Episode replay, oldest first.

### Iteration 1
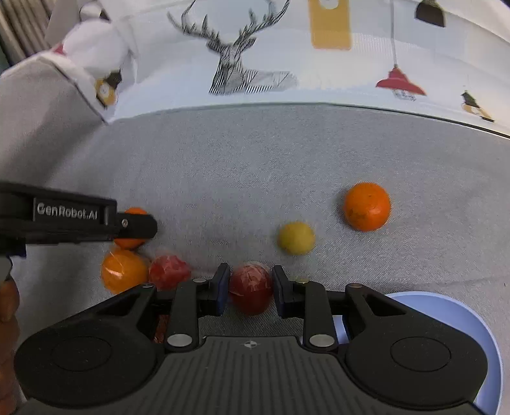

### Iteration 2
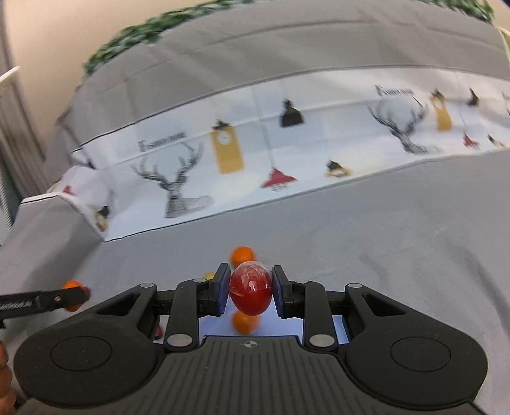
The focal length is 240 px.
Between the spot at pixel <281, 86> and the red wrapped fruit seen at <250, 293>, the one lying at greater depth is the spot at pixel <281, 86>.
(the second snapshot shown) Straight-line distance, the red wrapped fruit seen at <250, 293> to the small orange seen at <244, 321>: 17.8 cm.
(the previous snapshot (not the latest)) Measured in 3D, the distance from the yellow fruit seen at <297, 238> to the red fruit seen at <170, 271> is 9.5 cm.
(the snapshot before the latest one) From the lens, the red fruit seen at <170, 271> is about 16.1 cm away.
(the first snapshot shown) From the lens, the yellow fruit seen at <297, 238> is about 17.4 cm away.
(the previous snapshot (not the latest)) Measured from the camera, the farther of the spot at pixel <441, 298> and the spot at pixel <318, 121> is the spot at pixel <318, 121>.
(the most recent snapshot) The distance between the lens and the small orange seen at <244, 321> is 27.3 cm.
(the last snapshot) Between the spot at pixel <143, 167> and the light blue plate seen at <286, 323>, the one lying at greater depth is the spot at pixel <143, 167>.
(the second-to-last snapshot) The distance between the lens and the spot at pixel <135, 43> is 31.0 cm.
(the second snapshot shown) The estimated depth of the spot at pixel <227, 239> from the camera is 44.6 cm.
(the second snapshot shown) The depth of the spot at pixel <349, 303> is 8.2 cm.
